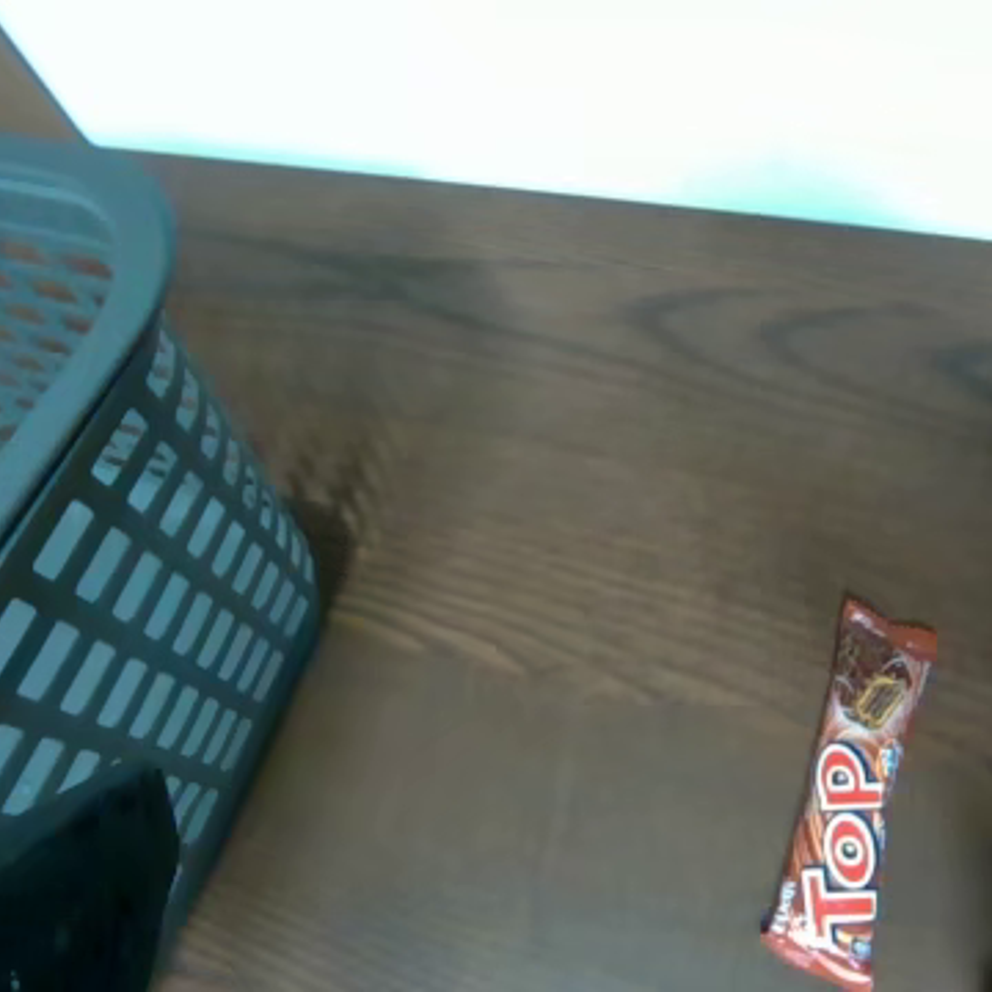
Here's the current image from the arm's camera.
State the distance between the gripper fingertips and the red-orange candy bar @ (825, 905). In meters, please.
0.370 meters
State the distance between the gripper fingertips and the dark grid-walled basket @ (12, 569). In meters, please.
0.239 meters
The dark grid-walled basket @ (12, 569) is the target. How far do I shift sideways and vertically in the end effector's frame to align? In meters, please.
left: 0.170 meters and down: 0.062 meters
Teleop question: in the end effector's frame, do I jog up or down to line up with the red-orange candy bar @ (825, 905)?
down
